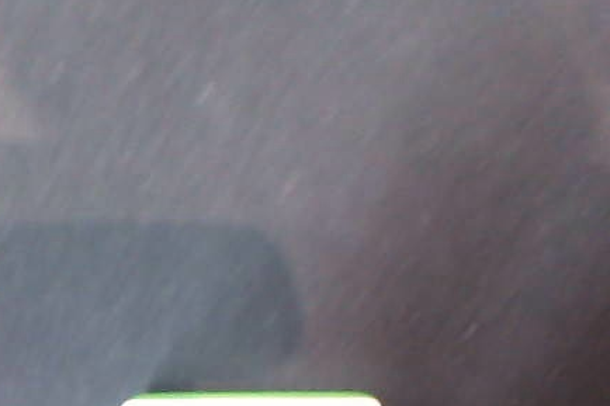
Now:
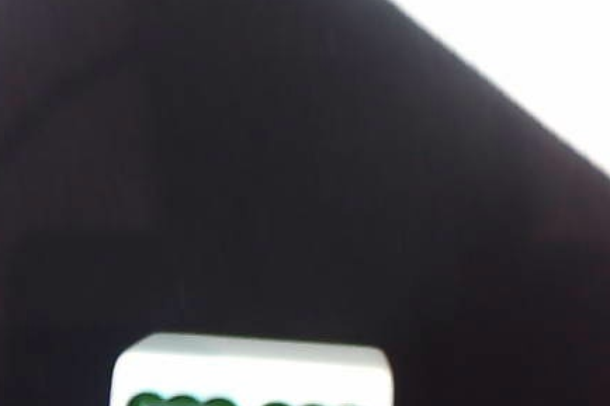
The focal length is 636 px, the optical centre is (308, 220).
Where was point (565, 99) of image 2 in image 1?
out of view
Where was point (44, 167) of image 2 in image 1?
out of view
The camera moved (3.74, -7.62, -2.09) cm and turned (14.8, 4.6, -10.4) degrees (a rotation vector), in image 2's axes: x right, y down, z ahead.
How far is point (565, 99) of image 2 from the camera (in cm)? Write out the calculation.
Match in image 1: out of view, so can't triangulate
Estimated depth ≈ 11.7 cm
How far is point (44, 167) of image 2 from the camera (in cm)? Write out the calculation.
Match in image 1: out of view, so can't triangulate
Estimated depth ≈ 11.8 cm
